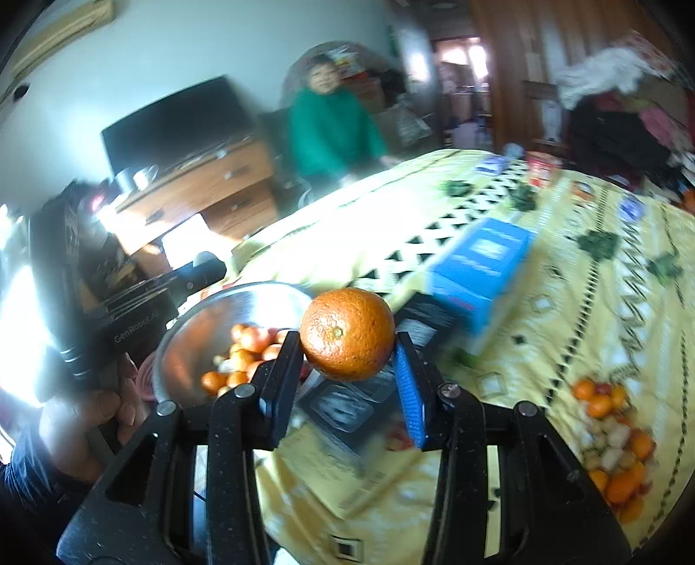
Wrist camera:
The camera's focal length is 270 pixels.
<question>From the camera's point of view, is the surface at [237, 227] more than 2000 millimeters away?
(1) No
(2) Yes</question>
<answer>(1) No</answer>
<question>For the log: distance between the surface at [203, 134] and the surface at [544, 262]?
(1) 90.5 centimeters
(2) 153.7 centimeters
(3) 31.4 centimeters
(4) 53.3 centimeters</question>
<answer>(2) 153.7 centimeters</answer>
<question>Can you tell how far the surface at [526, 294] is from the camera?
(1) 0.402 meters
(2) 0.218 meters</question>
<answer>(1) 0.402 meters</answer>
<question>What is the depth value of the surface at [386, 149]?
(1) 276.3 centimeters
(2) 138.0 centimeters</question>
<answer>(2) 138.0 centimeters</answer>
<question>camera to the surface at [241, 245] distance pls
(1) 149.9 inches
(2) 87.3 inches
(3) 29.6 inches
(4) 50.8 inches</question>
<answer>(3) 29.6 inches</answer>
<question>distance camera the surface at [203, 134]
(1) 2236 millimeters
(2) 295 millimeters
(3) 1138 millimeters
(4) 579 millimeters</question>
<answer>(3) 1138 millimeters</answer>
